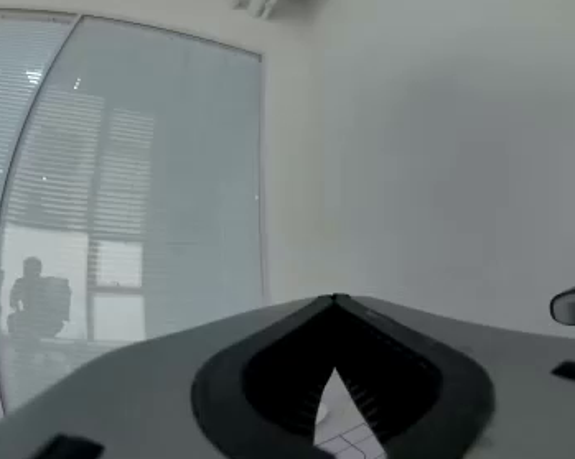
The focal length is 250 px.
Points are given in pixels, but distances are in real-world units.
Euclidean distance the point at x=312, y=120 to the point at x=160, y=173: 80.6 cm
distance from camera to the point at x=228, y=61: 110.3 cm
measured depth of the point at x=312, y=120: 125.2 cm
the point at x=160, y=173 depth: 91.9 cm
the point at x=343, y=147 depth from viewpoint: 101.6 cm
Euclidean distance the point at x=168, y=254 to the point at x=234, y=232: 26.0 cm
